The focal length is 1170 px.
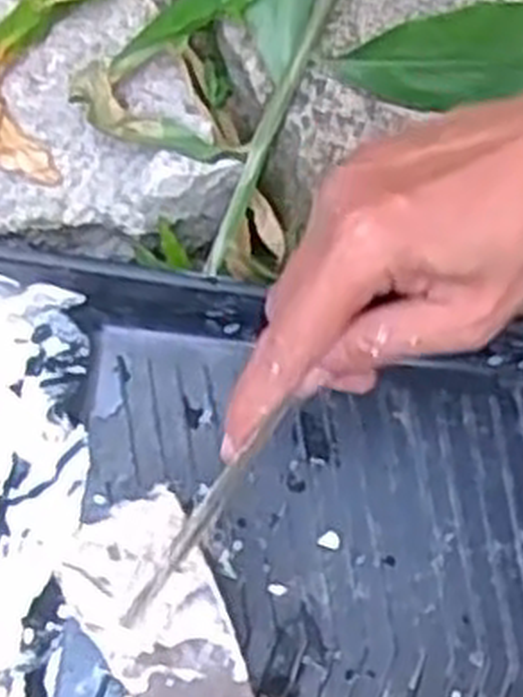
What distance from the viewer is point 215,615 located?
39.6 cm

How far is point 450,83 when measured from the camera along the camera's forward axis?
0.501 meters

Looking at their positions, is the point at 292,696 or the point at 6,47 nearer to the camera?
the point at 292,696

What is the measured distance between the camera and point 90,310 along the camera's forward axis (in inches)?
19.59

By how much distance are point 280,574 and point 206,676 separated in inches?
4.14

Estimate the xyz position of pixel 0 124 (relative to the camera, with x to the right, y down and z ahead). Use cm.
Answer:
(-11.7, -10.0, 52.7)

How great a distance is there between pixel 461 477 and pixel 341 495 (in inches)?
2.04

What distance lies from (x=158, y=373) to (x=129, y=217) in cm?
7.3

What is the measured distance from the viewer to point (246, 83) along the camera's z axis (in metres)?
0.526

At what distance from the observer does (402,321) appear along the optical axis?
36.7cm

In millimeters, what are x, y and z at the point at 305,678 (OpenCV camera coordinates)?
(18, 137, 481)

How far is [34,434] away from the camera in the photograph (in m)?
0.504

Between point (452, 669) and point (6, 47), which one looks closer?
point (452, 669)

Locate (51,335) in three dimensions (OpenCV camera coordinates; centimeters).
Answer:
(-9.3, -0.5, 51.2)

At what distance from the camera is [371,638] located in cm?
48.7

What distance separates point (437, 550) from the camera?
0.495m

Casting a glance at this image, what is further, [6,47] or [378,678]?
[6,47]

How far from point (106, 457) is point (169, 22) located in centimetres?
19.2

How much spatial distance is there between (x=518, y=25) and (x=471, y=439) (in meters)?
0.172

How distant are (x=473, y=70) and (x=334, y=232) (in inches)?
6.99

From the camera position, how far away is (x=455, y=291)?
362 millimetres
